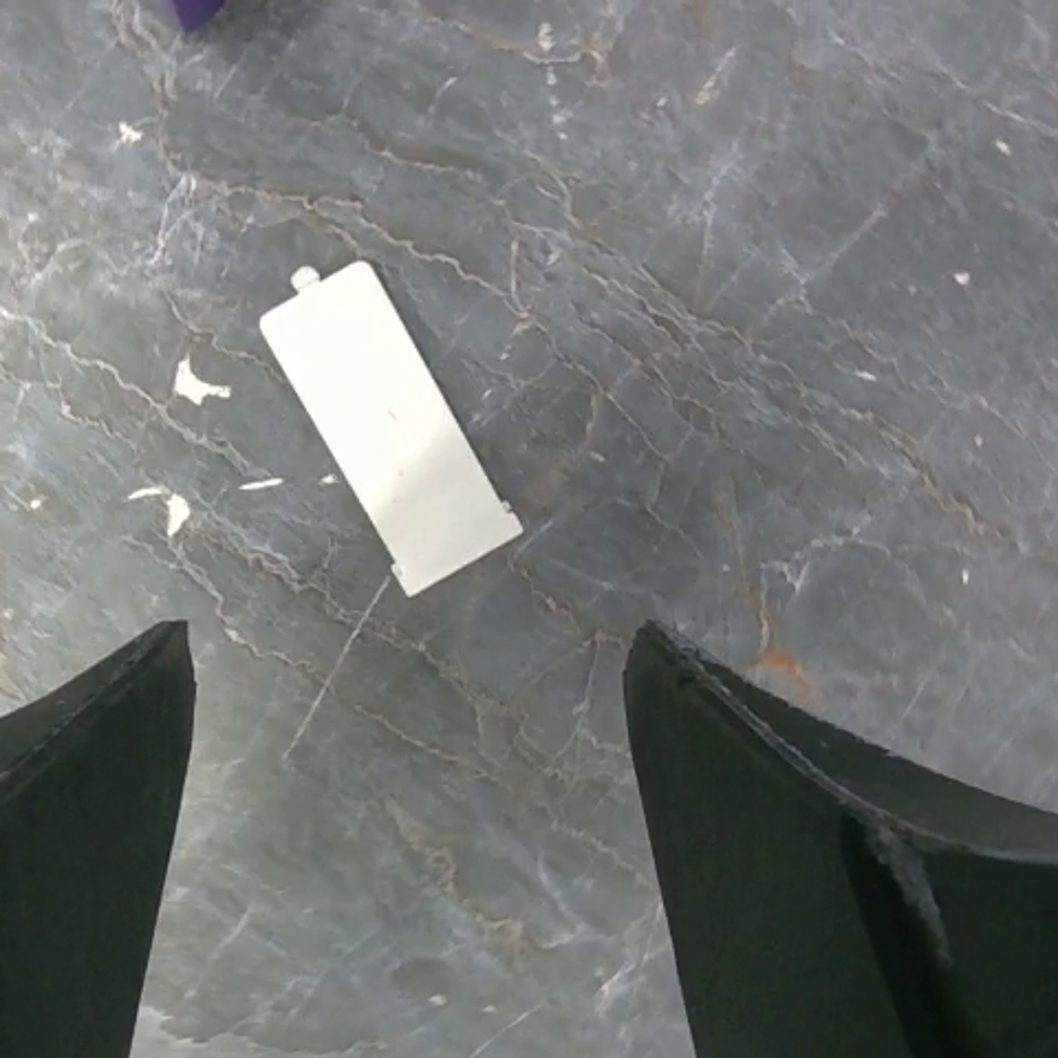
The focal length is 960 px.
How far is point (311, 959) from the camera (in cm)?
20.6
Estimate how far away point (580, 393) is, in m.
0.189
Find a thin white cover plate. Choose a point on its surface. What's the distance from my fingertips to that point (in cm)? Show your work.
Where the fingertips would meet: pixel (408, 639), depth ≈ 15.0 cm
Thin white cover plate: pixel (336, 331), depth ≈ 18.1 cm
Ahead = object depth − fingertip depth = 18.1 − 15.0 = 3.1 cm
Right of the fingertips ≈ -1.4 cm
Down from the fingertips ≈ -5.5 cm
Distance = √(ahead² + right² + down²) = √(3.1² + (-1.4)² + (-5.5)²) = 6.5 cm
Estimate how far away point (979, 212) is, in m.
0.190
